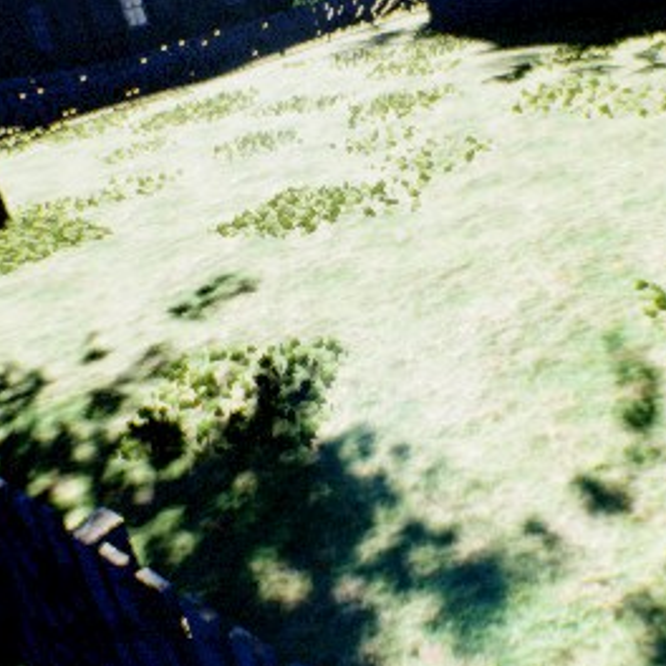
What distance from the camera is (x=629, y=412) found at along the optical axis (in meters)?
4.57

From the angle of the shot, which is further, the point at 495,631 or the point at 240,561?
the point at 240,561

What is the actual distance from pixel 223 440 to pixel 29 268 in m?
5.82

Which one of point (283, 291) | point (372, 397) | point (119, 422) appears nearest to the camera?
point (372, 397)

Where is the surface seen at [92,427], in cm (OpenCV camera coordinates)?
(-172, 64, 588)

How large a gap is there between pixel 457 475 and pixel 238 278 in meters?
4.10

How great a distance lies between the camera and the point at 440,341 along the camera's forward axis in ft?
19.1

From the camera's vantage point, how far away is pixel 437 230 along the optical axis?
7.92 m

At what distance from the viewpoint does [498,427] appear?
15.5 feet

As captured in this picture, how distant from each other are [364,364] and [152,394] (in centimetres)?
158

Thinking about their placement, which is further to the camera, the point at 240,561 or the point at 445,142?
the point at 445,142

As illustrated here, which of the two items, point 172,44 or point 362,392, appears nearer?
point 362,392

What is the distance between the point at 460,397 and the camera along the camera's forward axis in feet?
16.8

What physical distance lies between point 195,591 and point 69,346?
12.6ft

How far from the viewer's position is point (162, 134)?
17.4 m

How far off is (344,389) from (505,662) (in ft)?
8.06

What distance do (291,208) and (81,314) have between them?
291 cm

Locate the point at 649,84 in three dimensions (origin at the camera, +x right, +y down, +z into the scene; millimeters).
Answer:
(4652, -3682, 11475)

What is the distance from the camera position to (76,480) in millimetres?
5290

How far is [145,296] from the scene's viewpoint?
8129 mm

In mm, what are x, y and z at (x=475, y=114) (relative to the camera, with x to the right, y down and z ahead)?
(2217, -3436, 12244)

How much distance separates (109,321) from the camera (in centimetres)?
772

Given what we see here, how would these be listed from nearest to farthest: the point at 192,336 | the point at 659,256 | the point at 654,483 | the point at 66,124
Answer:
the point at 654,483 < the point at 659,256 < the point at 192,336 < the point at 66,124
